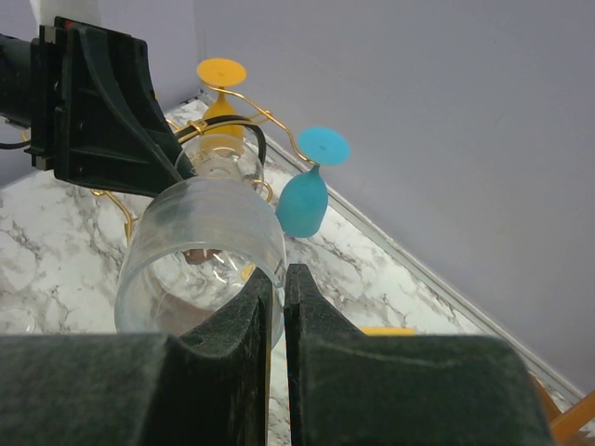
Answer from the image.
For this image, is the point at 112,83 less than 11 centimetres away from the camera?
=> no
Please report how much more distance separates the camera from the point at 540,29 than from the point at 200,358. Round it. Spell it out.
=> thirty-seven centimetres
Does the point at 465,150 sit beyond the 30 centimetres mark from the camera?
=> yes
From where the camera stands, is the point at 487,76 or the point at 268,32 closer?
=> the point at 487,76
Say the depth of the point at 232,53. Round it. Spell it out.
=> eighty centimetres
